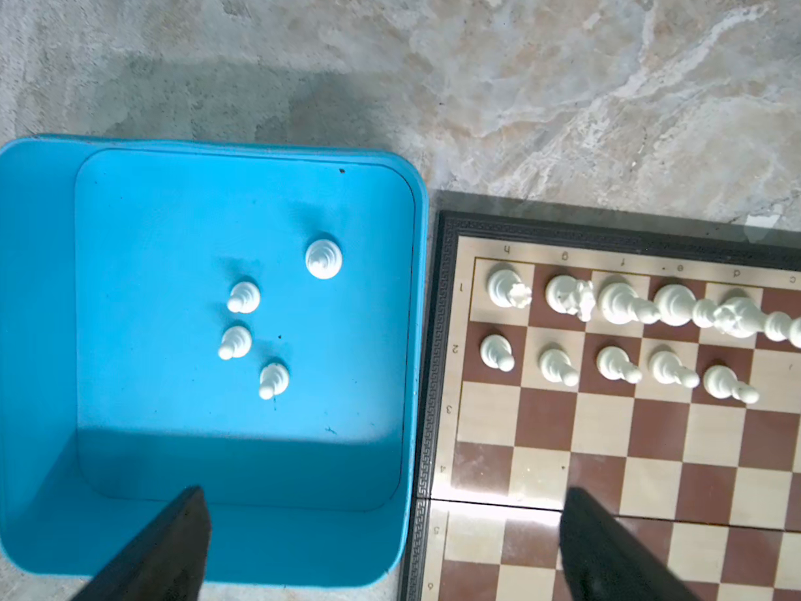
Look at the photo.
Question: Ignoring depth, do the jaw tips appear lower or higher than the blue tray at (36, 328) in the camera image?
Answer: The jaw tips are lower in the camera image.

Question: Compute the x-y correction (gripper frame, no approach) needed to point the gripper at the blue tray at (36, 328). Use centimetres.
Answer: Shift 16.5cm to the left and 3.6cm down.

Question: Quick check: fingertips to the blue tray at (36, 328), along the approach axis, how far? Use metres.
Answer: The blue tray at (36, 328) is 0.115m ahead.

